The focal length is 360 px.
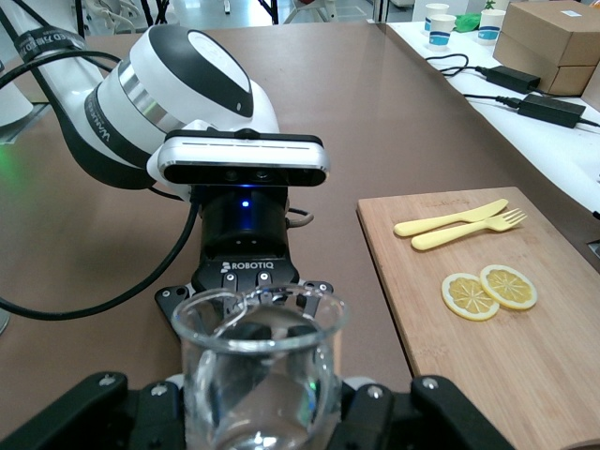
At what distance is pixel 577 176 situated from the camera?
1.897 ft

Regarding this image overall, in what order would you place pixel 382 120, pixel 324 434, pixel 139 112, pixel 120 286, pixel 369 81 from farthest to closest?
1. pixel 369 81
2. pixel 382 120
3. pixel 120 286
4. pixel 139 112
5. pixel 324 434

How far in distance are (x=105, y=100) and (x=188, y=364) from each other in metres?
0.243

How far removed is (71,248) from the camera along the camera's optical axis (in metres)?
0.476

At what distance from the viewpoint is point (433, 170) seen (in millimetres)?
592

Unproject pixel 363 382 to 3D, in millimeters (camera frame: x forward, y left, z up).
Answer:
(119, -20, -51)

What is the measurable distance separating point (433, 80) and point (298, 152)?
80.5 cm

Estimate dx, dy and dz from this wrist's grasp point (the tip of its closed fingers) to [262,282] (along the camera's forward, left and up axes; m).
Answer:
(0.081, 0.016, 0.022)

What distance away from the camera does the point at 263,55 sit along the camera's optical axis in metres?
1.047

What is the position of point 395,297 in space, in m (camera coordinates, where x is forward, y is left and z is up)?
(0.386, -0.099, -0.076)

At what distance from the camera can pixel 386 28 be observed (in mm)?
1244

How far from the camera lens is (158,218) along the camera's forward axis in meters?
0.516

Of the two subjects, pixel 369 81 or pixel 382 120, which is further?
pixel 369 81

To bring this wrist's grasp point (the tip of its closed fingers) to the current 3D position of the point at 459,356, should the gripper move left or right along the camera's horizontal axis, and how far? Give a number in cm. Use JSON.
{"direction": "right", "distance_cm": 15.7}

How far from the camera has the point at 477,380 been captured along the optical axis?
1.043 ft

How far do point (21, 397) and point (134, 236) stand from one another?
0.217 m

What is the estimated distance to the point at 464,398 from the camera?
10.1cm

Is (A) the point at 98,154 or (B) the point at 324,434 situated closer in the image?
(B) the point at 324,434

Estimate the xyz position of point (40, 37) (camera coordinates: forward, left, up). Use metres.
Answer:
(0.292, 0.212, 0.153)

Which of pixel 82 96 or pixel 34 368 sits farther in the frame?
pixel 34 368

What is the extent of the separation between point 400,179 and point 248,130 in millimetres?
406

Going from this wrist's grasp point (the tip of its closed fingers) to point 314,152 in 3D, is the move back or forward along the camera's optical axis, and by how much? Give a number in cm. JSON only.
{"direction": "forward", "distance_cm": 5.8}

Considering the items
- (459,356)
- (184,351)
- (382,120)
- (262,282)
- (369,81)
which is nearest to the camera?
(184,351)

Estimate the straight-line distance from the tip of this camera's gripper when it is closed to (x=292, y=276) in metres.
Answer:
0.095

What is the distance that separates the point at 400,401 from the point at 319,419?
2.9cm

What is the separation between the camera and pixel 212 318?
0.146 meters

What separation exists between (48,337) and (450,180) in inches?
22.39
